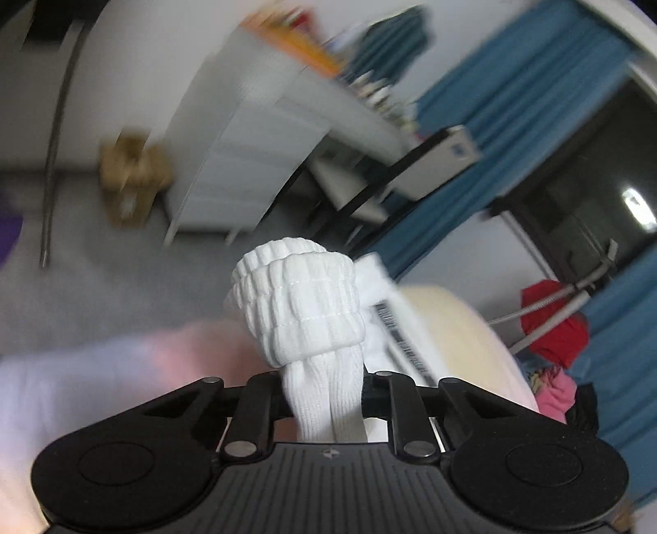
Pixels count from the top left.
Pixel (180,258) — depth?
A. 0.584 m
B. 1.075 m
B
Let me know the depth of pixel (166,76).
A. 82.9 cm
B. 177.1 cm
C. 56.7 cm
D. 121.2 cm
A
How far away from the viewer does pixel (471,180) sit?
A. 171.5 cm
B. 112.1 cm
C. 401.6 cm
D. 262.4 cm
A
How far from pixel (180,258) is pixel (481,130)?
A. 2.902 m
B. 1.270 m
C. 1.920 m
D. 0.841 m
C
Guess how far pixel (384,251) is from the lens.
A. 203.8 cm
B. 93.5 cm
A
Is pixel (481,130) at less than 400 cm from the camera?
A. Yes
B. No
A
